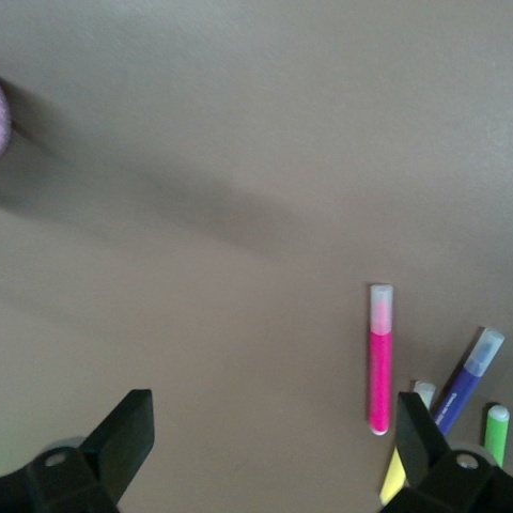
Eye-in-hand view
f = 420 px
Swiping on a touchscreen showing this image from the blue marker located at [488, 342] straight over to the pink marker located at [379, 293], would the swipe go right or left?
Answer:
left
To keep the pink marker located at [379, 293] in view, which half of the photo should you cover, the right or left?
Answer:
left
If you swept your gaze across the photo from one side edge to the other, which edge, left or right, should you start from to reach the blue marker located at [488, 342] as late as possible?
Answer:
left
